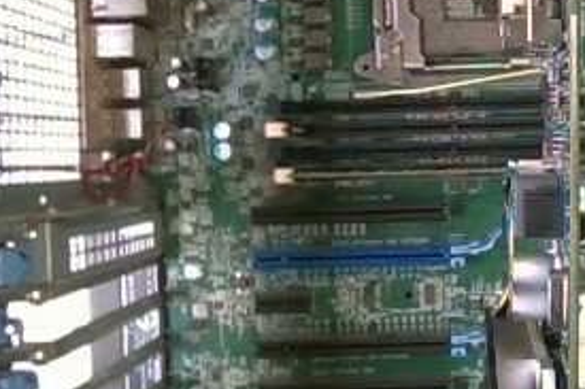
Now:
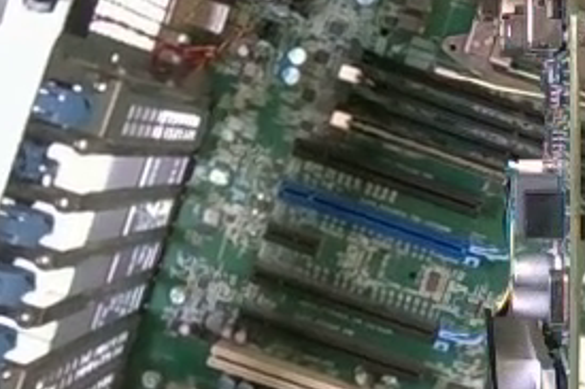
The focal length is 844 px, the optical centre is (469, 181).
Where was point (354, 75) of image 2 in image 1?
[279, 129]
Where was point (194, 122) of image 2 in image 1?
[149, 229]
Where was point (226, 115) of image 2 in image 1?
[178, 211]
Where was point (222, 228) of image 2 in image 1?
[214, 317]
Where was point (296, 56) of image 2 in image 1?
[222, 131]
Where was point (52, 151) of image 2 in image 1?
[10, 311]
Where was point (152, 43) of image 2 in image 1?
[76, 172]
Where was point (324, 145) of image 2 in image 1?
[278, 205]
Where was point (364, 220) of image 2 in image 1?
[344, 260]
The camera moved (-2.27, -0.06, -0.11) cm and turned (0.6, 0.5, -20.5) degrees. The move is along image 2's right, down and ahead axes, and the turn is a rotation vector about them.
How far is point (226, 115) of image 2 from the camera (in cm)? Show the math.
Match in image 1: (178, 211)
Lens distortion: small
Corrected for the turn = (178, 211) rotated by (-0.6, -0.5, 20.5) degrees = (176, 114)
Shift in x = 176 − 226 = -50 px
Pixels from centre = 176 − 469 = -293 px
Depth = (focal length × move right − pixels from centre × move ahead) / shift = (844 × (-2.27) − (-293) × (-0.11)) / (-50) = (-1915.88 − 32.23) / (-50) = -1948.11 / (-50) = 39.0 cm
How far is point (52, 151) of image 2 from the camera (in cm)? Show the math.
Match in image 1: (10, 311)
Lens distortion: small
Corrected for the turn = (10, 311) rotated by (-0.6, -0.5, 20.5) degrees = (-18, 149)
Shift in x = -18 − 52 = -70 px
Pixels from centre = -18 − 469 = -487 px
Depth = (focal length × move right − pixels from centre × move ahead) / shift = (844 × (-2.27) − (-487) × (-0.11)) / (-70) = (-1915.88 − 53.57) / (-70) = -1969.45 / (-70) = 28.1 cm
